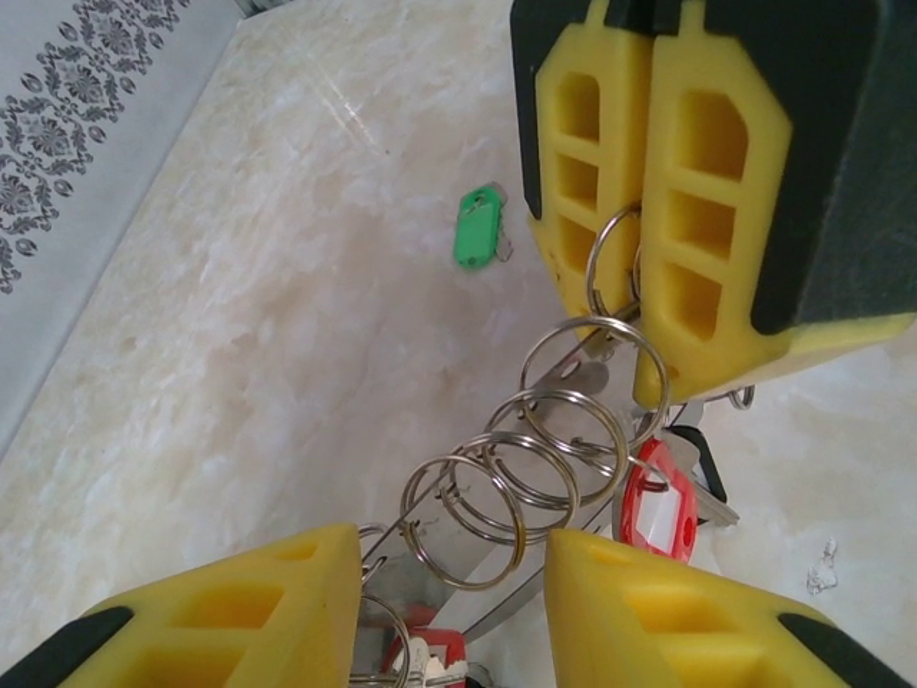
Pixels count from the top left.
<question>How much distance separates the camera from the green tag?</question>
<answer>284mm</answer>
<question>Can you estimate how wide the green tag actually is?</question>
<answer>24mm</answer>
